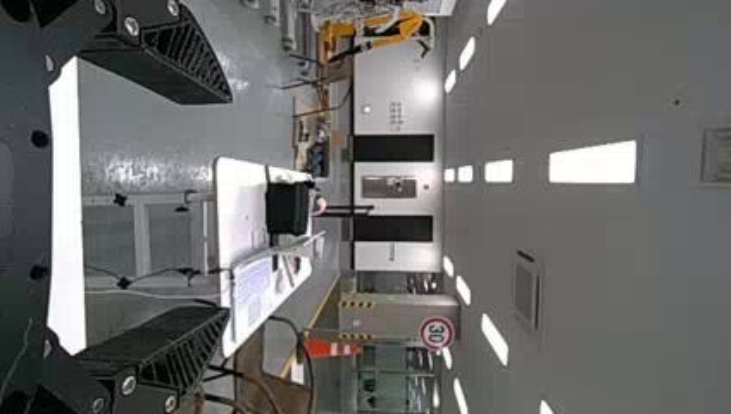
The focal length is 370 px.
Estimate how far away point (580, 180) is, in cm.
296.0
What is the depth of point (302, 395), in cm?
217.5
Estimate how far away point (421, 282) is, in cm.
1057.5
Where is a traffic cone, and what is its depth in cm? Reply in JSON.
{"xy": [323, 349], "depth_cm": 473.1}
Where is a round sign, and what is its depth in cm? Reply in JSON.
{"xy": [437, 326], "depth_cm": 479.2}
